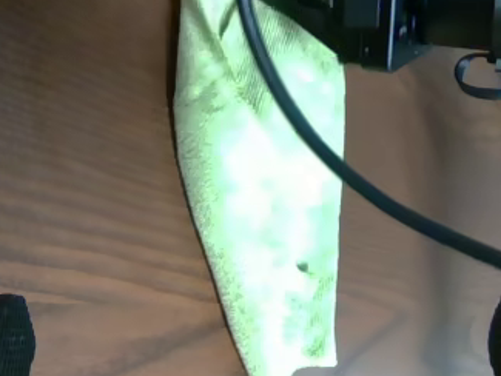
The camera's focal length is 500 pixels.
What's the spacing between the jaw tips and the cloth at (264, 191)? Roughly is fine.
=> 17 centimetres, roughly.
